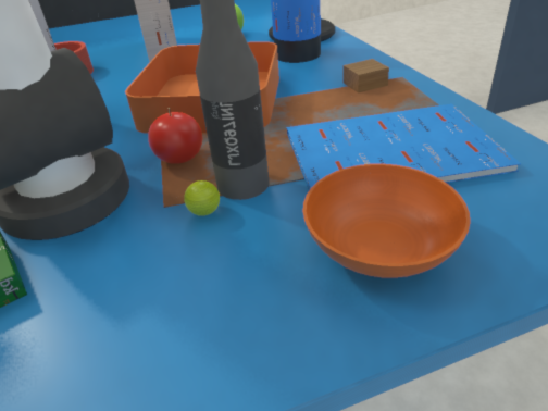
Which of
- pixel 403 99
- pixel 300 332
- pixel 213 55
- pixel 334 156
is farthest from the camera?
pixel 403 99

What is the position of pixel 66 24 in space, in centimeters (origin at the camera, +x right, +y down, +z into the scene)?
(-53.1, -46.5, 112.8)

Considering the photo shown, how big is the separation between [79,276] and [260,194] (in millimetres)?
197

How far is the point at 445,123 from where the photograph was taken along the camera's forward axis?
0.56m

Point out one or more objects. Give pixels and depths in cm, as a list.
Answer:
- block [365,75]: 66.5 cm
- book [401,142]: 53.2 cm
- bottle [228,87]: 40.4 cm
- bowl [386,219]: 43.6 cm

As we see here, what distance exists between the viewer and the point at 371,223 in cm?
43.3

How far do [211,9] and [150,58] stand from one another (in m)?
0.47

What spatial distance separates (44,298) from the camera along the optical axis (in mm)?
395

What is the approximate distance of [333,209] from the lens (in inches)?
17.12

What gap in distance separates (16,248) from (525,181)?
536 millimetres

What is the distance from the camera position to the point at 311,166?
0.51 meters

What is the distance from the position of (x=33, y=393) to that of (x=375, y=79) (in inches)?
22.98

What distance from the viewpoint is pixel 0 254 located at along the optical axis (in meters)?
0.40

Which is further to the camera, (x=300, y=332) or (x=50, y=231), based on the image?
(x=50, y=231)

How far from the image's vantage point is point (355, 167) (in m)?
0.44

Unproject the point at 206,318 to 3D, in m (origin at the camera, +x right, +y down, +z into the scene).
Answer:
(-0.055, 0.091, 0.364)

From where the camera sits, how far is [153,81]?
70.6 cm

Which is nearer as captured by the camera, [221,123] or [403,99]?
[221,123]
